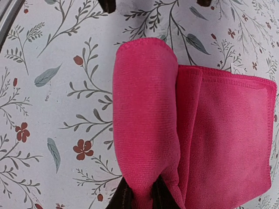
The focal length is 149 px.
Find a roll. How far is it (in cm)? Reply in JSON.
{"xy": [146, 122], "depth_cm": 7.5}
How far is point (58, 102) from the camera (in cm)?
11.5
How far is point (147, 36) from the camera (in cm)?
13.3
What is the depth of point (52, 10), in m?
0.119
